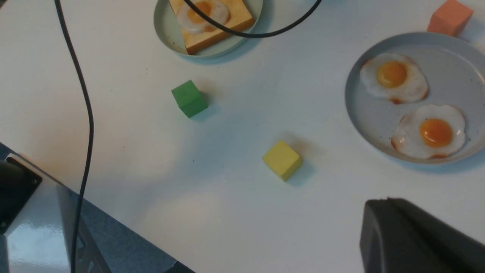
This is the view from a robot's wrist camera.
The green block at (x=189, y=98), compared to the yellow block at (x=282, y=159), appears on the left side in the image.
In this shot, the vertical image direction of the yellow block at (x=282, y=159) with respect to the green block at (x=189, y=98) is down.
